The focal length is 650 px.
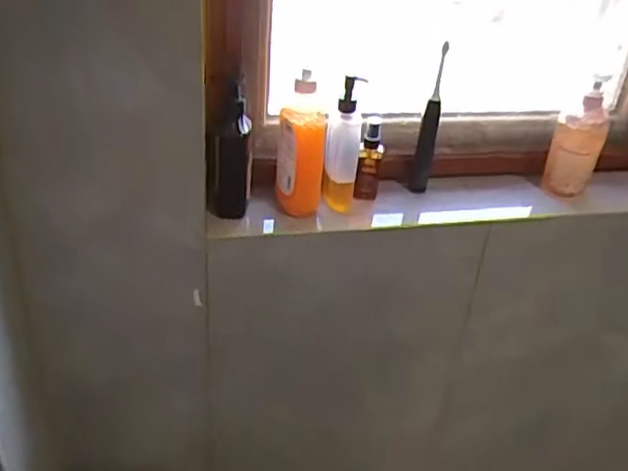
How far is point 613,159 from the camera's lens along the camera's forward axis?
3.959 ft

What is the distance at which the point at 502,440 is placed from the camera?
1.392 metres

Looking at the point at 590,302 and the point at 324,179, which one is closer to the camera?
the point at 324,179

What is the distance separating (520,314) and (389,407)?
337 mm

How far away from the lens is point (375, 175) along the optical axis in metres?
1.036

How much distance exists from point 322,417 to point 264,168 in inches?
23.00

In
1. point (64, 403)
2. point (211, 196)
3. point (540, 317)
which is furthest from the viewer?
point (540, 317)

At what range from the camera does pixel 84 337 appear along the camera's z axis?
104.5 cm

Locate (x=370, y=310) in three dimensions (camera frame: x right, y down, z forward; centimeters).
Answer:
(10.5, 13.8, 120.0)

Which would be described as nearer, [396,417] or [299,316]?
[299,316]

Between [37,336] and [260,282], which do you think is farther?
[260,282]

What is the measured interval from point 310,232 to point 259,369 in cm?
39.9

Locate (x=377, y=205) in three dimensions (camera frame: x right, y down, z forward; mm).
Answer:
(104, -50, 1062)

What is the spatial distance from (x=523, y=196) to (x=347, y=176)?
36.8 centimetres

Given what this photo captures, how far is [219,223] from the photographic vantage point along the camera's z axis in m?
0.942

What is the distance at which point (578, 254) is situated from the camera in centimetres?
111.8

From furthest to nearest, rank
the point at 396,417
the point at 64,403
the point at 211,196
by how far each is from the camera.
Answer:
the point at 396,417
the point at 64,403
the point at 211,196

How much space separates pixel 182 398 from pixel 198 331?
16.8 cm

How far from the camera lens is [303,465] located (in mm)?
1379

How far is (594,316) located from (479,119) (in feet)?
1.444

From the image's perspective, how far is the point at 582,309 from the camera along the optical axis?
3.992 feet

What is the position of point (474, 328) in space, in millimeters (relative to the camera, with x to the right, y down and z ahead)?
(309, 178, 1244)

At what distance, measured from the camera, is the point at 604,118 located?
105.7cm
